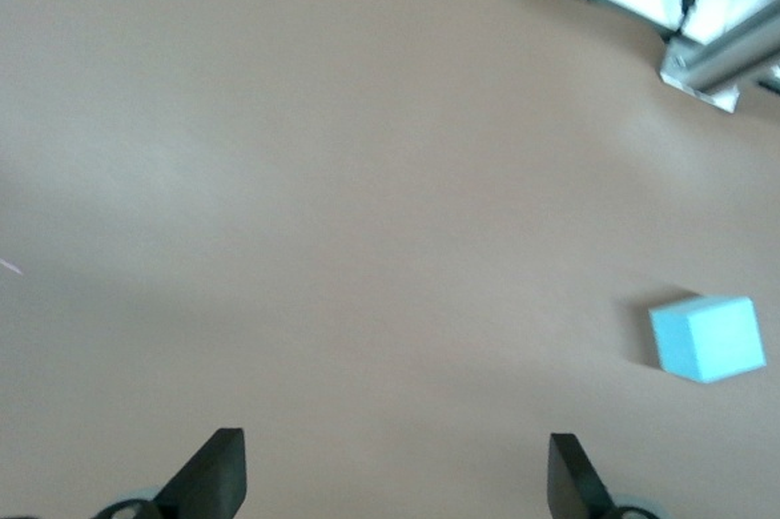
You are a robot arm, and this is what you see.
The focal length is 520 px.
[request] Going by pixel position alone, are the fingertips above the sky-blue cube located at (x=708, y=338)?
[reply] no
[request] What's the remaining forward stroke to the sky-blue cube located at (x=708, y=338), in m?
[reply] 0.259 m
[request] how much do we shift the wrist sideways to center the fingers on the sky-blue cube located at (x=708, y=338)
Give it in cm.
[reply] right by 24.0 cm
